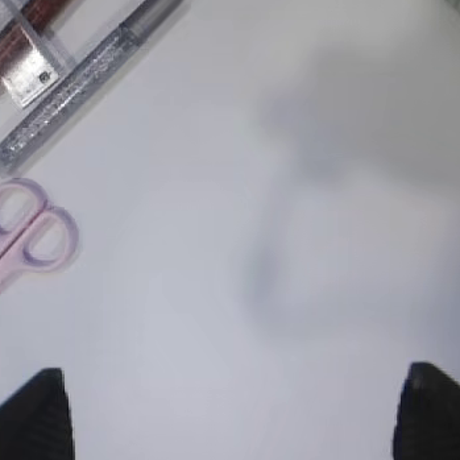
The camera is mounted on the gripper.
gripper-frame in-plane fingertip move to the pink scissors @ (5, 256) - 0.11 m left / 0.07 m down
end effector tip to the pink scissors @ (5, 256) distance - 0.25 m
